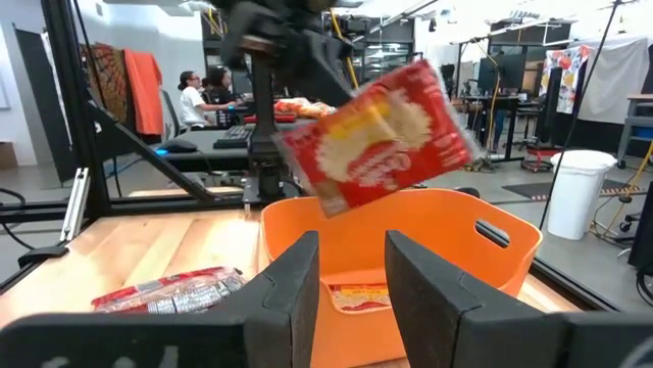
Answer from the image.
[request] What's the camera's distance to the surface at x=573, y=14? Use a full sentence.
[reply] Along the camera's viewing axis, the surface at x=573, y=14 is 460.0 cm out.
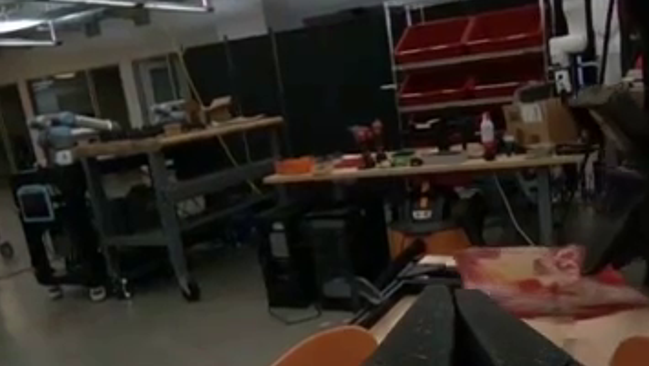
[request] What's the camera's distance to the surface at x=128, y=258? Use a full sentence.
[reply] Along the camera's viewing axis, the surface at x=128, y=258 is 430.4 cm out.
